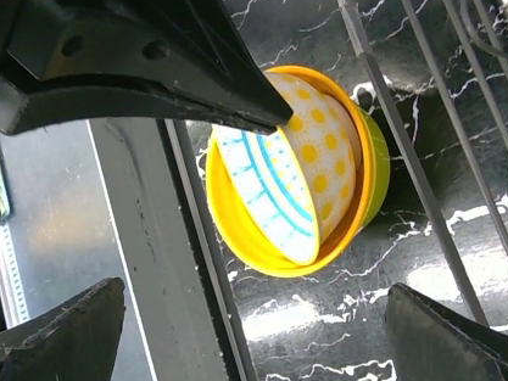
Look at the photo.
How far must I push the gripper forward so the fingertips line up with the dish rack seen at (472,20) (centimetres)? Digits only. 18.5
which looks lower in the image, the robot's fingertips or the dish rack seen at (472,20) the robot's fingertips
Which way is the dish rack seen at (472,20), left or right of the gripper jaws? right
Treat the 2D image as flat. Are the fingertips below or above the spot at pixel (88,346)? above
